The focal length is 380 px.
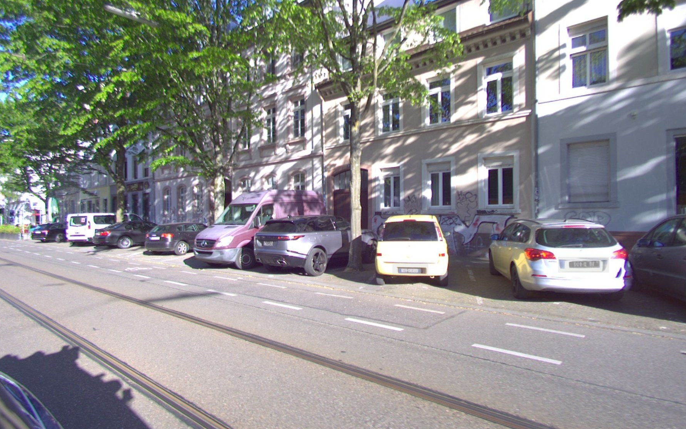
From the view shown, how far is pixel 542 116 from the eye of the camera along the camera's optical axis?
1228 cm

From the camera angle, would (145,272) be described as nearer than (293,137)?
Yes

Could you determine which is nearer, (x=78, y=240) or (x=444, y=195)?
(x=444, y=195)

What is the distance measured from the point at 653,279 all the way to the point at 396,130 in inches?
427

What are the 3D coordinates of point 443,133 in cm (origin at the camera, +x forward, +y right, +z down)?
(1437, 373, -294)

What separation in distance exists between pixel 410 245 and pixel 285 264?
3.74m

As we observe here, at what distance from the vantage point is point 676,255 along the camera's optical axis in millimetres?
6398

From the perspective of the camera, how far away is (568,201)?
38.8 feet

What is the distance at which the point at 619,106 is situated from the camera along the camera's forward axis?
1104cm

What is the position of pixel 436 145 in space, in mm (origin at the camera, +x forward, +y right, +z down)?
(14539, 3515, -2511)

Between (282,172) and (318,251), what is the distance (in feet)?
33.3

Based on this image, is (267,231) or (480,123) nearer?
(267,231)

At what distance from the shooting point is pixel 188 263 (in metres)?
14.1

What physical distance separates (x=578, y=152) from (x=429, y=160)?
4813 millimetres

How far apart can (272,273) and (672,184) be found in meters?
11.0

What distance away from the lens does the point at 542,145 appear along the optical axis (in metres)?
12.3

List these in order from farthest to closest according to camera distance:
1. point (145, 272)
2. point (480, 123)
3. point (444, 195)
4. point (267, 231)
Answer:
point (444, 195), point (480, 123), point (145, 272), point (267, 231)

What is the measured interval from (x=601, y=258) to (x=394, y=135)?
10.3 metres

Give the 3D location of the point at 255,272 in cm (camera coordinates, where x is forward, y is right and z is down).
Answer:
(1127, -260, 166)

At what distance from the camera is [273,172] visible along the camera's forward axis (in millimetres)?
20528

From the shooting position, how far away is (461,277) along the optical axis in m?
9.56

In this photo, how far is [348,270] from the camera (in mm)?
10822

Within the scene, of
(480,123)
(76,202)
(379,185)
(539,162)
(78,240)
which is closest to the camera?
(539,162)
